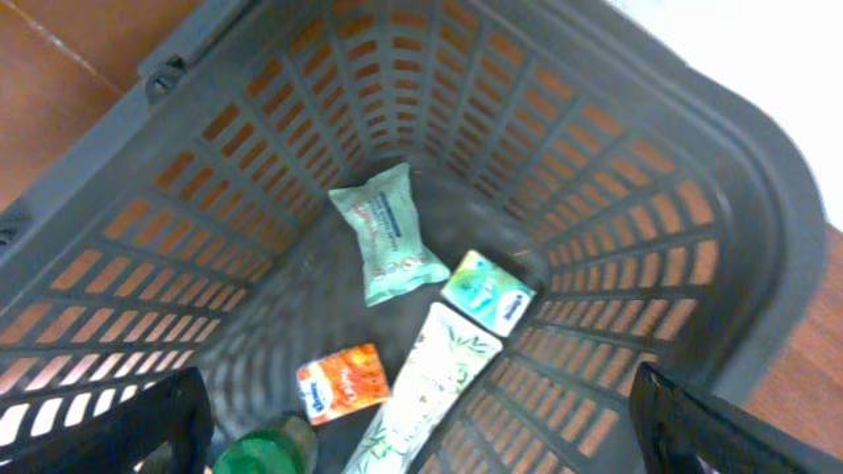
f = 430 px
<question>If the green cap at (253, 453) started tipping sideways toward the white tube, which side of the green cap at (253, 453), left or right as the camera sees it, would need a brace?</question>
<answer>right</answer>
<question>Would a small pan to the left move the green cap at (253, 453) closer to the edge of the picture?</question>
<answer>no</answer>
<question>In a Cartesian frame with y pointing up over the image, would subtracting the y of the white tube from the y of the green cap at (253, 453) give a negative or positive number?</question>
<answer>negative</answer>
